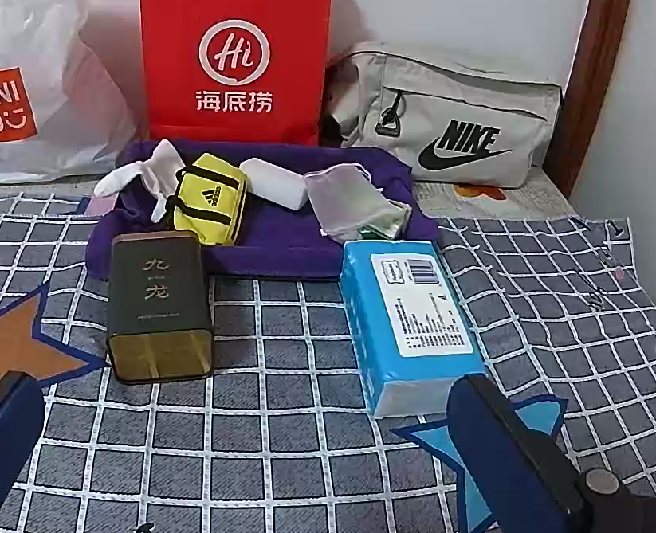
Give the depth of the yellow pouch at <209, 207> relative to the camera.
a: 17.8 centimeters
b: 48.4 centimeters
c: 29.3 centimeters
b

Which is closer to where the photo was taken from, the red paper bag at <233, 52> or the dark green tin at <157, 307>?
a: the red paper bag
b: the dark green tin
b

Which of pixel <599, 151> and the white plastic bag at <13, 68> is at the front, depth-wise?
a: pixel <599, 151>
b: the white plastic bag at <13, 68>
b

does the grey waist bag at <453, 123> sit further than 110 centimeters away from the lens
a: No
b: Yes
a

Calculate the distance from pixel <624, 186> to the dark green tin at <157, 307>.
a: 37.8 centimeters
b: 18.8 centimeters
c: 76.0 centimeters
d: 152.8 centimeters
c

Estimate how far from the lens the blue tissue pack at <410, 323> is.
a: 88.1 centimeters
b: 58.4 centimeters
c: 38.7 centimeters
c

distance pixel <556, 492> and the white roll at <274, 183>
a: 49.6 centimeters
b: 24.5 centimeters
a

